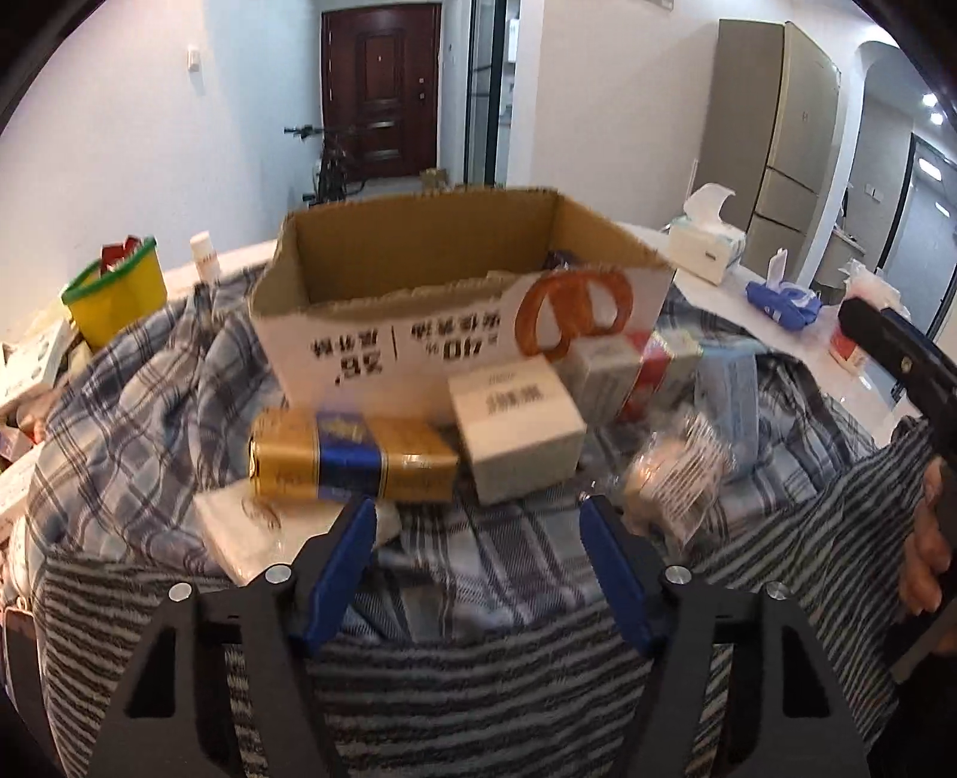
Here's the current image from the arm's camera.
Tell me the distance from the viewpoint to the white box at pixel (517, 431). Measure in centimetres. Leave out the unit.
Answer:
15.5
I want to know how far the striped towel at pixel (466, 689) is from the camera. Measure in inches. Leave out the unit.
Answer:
3.8
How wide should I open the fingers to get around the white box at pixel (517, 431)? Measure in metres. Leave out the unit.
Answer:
0.053
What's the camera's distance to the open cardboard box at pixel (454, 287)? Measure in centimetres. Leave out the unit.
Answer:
14.8
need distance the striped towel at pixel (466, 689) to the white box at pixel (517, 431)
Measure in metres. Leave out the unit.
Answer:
0.105
